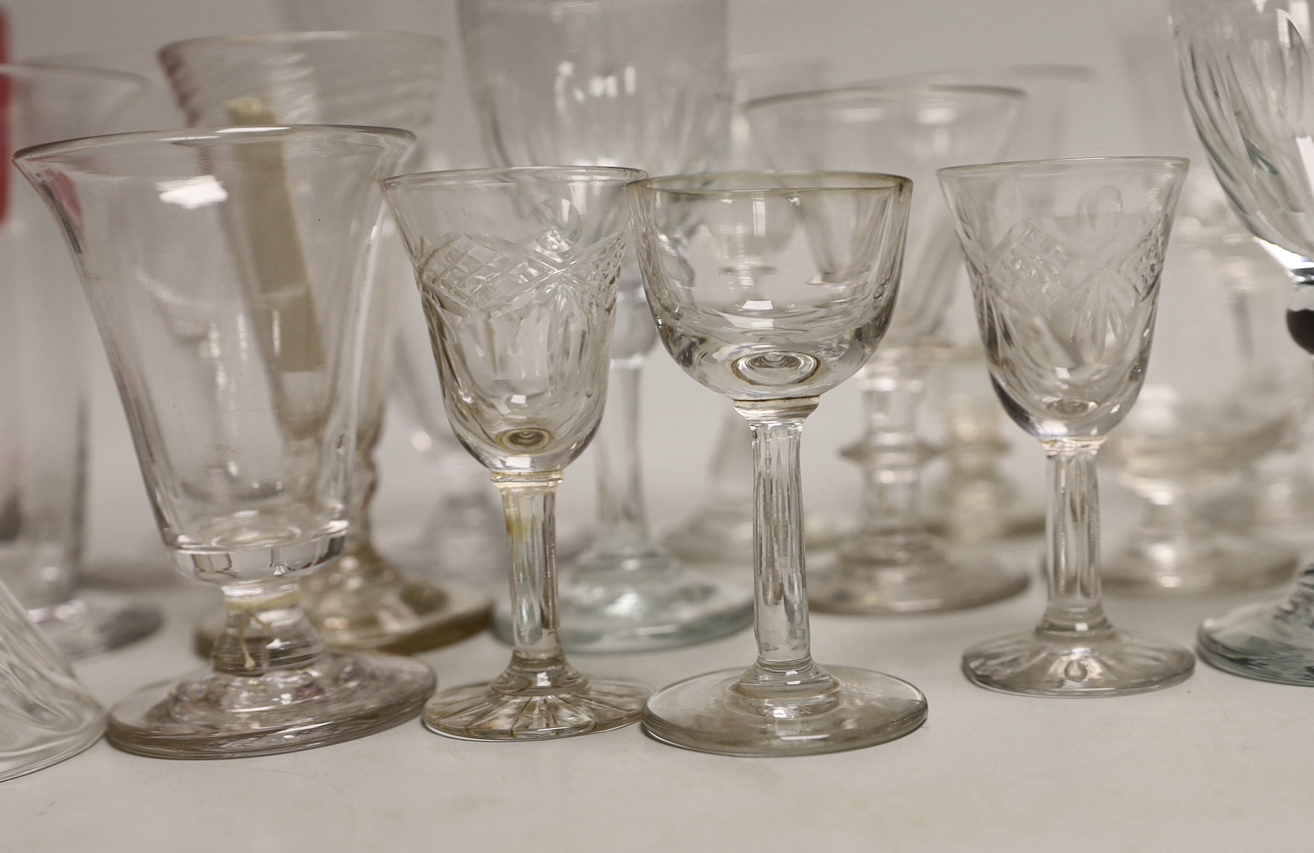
**Question:** Give an estimate of the distance between the glass stem seen at column 780, row 552 and the glass base rim seen at column 268, row 733.
A: 50 mm B: 12 mm C: 25 mm D: 103 mm
**Answer:** D

**Question:** Longest side of the glass stem seen at column 780, row 552 — how long?
A: 53 mm B: 12 mm C: 26 mm
**Answer:** A

**Question:** Measure the glass base rim seen at column 268, row 733 for me, longest side.
A: 127 mm B: 62 mm
**Answer:** B

**Question:** What does the glass stem seen at column 780, row 552 measure across (millimeters)?
**Answer:** 9 mm

